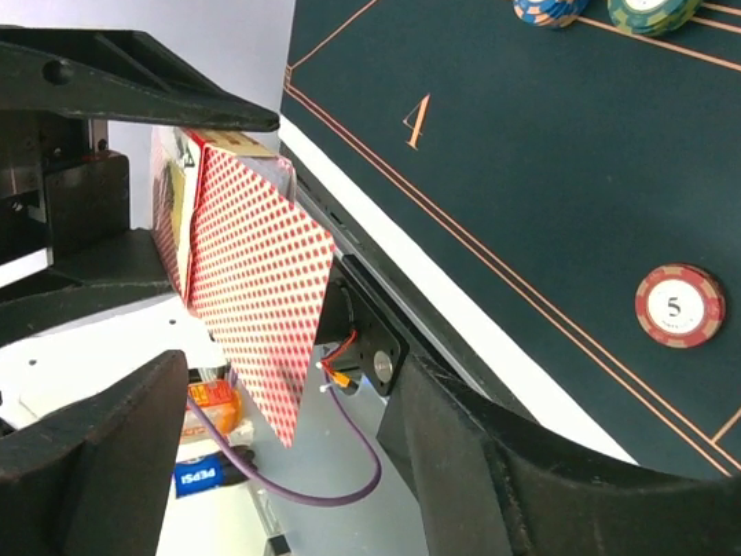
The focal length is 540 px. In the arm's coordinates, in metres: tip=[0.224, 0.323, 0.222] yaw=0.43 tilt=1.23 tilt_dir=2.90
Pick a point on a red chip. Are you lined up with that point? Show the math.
Red chip: at (679, 299)
Spot straight below the gripper: (294, 362)
Offset right in the image: about -0.023 m, after correcting for the viewing angle (in raw pixels, the point is right of the landing spot)
Offset up in the image: about -0.009 m, after correcting for the viewing angle (in raw pixels, the point is above the landing spot)
Image right, in the arm's axes = (cos(yaw), sin(yaw)) = (cos(0.43), sin(0.43)) = (0.909, 0.417)
Image up, in the arm's axes = (-sin(yaw), cos(yaw)) = (-0.417, 0.909)
Move = offset right * image right + offset up * image up = -0.023 * (0.909, 0.417) + (-0.009) * (-0.417, 0.909) = (-0.017, -0.018) m
Goal = tip + move = (0.224, 0.323) + (-0.017, -0.018) = (0.207, 0.305) m
Distance to move = sqrt((-0.017)^2 + (-0.018)^2) = 0.025 m
Lined up (within 0.02 m)? 0.025 >= 0.02, so no
